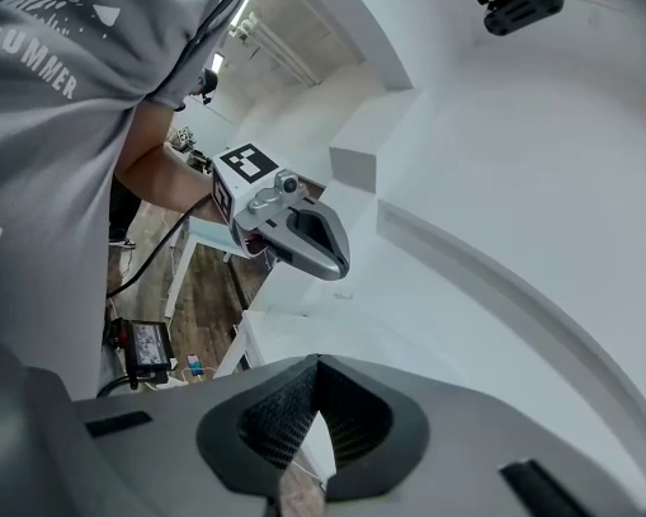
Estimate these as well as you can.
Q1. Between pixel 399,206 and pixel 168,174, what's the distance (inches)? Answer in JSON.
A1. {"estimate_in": 35.2}

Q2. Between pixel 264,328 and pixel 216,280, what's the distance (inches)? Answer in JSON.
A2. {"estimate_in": 64.3}

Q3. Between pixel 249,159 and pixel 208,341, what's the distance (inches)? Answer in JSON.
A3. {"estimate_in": 58.9}

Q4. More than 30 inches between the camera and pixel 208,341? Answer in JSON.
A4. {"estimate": true}

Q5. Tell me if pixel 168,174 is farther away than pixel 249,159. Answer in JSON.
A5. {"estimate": true}

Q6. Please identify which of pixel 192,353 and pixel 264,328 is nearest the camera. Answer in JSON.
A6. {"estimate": "pixel 264,328"}

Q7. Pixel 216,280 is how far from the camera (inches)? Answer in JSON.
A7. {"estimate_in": 77.7}

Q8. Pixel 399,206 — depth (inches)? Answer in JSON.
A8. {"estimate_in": 34.8}

